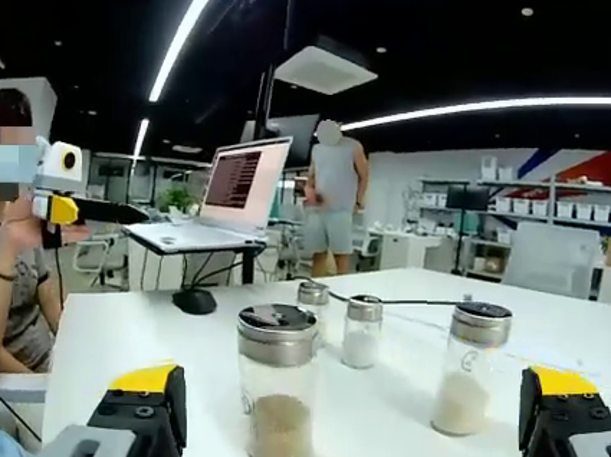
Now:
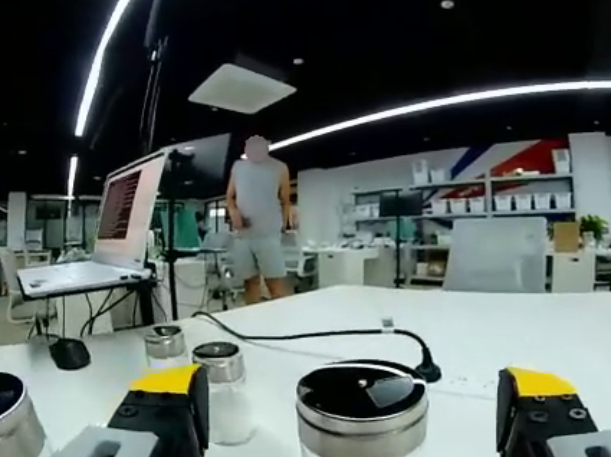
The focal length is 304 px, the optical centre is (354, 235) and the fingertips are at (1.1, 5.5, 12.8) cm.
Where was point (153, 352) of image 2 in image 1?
[304, 300]
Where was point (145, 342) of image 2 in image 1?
[298, 292]
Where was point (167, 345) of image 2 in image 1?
[316, 296]
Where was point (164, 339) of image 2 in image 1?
[315, 292]
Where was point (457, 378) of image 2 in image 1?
[507, 355]
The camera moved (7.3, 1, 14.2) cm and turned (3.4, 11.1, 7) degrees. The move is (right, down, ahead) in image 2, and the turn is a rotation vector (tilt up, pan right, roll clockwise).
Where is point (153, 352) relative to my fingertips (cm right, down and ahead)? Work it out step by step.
In image 1: (304, 300)
Lens distortion: too large to triangulate
Estimated depth ≈ 23.7 cm
Right of the camera ≈ -20.1 cm
Down from the camera ≈ 11.7 cm
Offset = (right, down, depth) − fingertips = (-20.1, 11.7, 23.7) − (1.1, 5.5, 12.8) = (-21.2, 6.2, 10.9) cm
Would closing now pinch that exact spot? no
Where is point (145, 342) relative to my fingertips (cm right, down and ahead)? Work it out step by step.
In image 1: (298, 292)
Lens distortion: too large to triangulate
Estimated depth ≈ 24.2 cm
Right of the camera ≈ -21.3 cm
Down from the camera ≈ 11.0 cm
Offset = (right, down, depth) − fingertips = (-21.3, 11.0, 24.2) − (1.1, 5.5, 12.8) = (-22.4, 5.5, 11.4) cm
Would closing now pinch that exact spot? no
